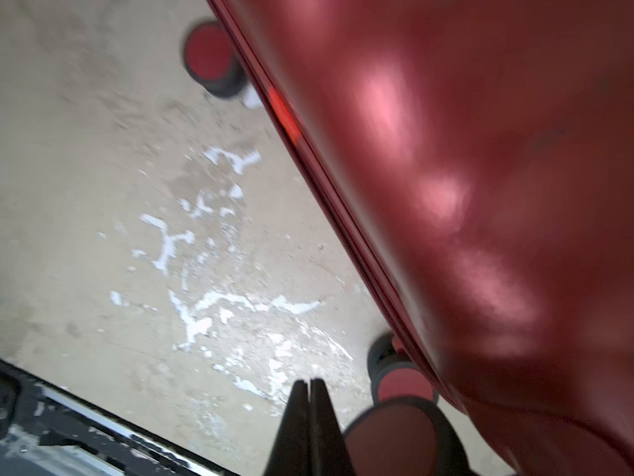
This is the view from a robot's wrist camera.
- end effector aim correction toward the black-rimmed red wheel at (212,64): Left by 0.090 m / up by 0.101 m.
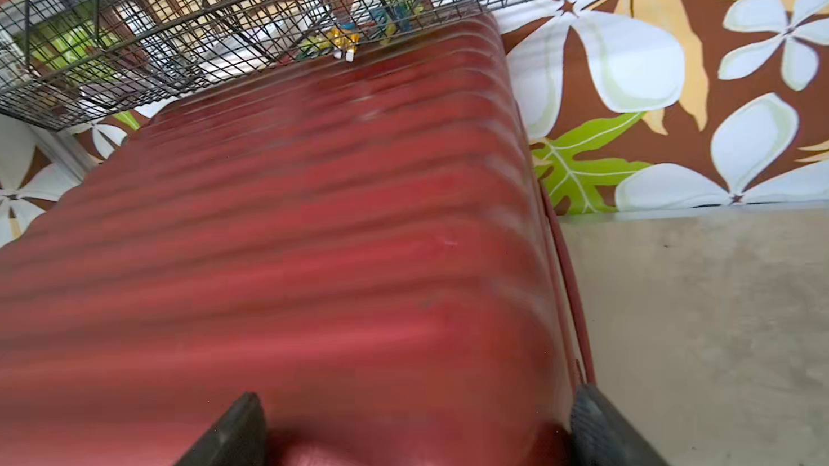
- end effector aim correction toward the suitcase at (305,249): Left by 0.040 m / up by 0.005 m.
